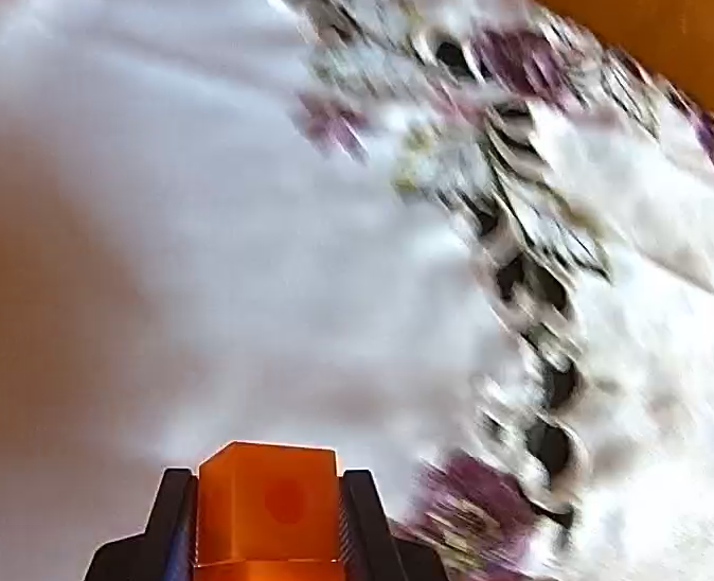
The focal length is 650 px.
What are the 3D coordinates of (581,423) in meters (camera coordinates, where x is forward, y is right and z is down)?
(0.206, 0.076, 0.043)

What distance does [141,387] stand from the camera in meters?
0.159

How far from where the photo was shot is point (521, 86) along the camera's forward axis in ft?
0.947

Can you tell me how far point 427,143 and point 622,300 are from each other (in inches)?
3.84

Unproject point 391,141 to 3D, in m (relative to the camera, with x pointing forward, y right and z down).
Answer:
(0.238, 0.014, -0.055)

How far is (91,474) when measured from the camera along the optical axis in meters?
0.143

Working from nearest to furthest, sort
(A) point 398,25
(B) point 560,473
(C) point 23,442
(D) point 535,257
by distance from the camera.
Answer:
(C) point 23,442, (B) point 560,473, (D) point 535,257, (A) point 398,25

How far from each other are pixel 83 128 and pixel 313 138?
0.260 ft

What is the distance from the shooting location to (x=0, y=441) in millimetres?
137

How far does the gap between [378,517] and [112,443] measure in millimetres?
80

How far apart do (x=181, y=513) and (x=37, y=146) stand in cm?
13.8

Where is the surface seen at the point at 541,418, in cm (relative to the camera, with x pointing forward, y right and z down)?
(20.2, 6.0, 4.0)

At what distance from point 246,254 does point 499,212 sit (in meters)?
0.102

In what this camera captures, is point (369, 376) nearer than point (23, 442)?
No

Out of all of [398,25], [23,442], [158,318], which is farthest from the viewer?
[398,25]

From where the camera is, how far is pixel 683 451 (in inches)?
8.56

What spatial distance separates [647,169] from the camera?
11.68 inches

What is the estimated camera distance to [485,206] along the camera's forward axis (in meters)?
0.240

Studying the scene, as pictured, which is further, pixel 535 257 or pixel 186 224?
pixel 535 257

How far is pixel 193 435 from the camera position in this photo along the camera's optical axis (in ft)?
0.519

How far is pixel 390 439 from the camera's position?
0.178 metres

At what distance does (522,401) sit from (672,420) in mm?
71

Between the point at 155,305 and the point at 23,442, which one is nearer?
the point at 23,442
